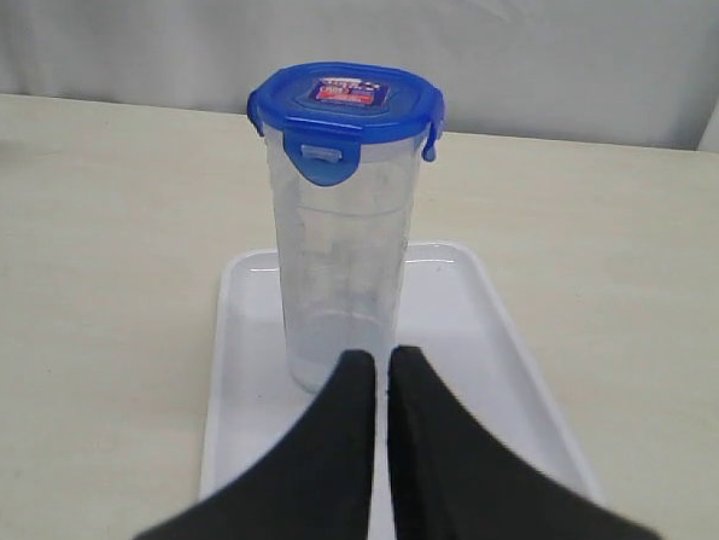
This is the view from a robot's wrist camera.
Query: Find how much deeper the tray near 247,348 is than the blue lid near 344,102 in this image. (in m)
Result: 0.123
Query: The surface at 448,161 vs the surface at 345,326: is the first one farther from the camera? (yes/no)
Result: Yes
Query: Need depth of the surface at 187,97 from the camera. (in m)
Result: 0.731
